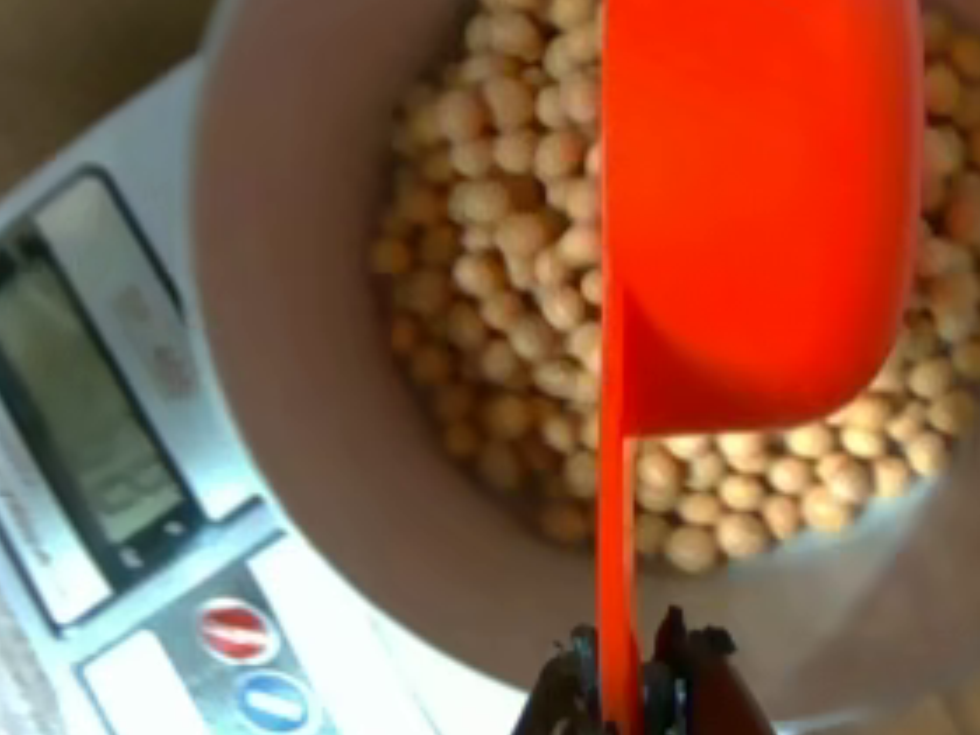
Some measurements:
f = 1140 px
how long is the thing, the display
5.0 centimeters
